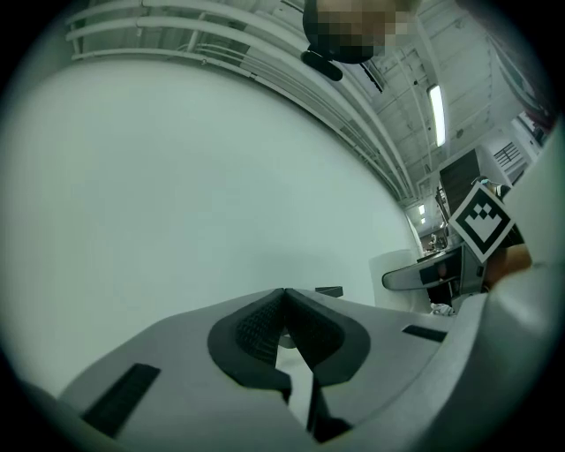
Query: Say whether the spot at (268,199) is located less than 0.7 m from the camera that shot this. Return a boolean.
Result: true
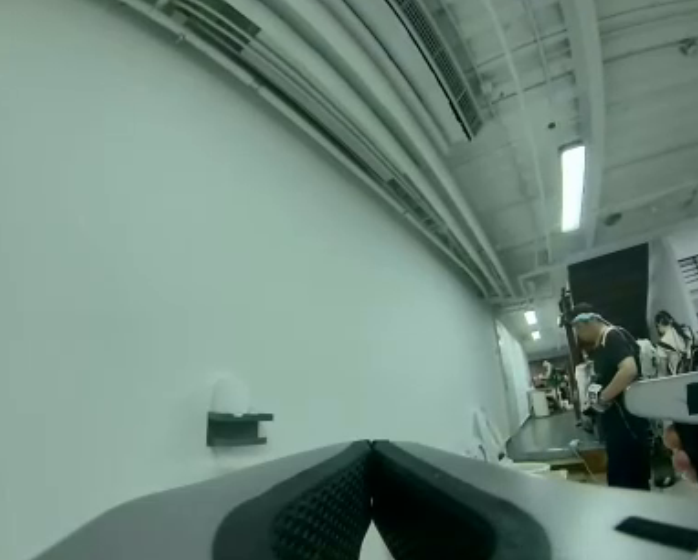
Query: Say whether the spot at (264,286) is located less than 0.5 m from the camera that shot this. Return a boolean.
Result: false
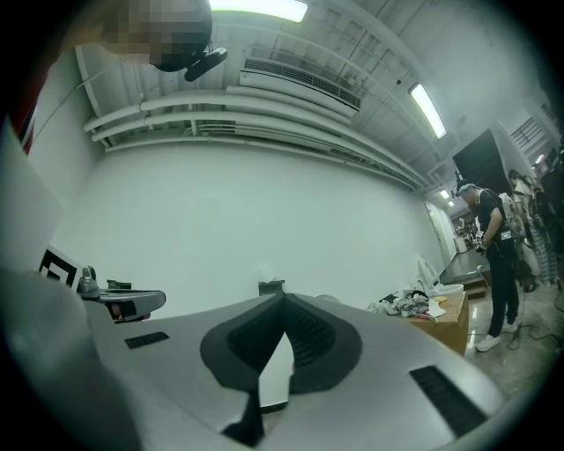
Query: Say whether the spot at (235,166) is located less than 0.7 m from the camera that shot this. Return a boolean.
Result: false
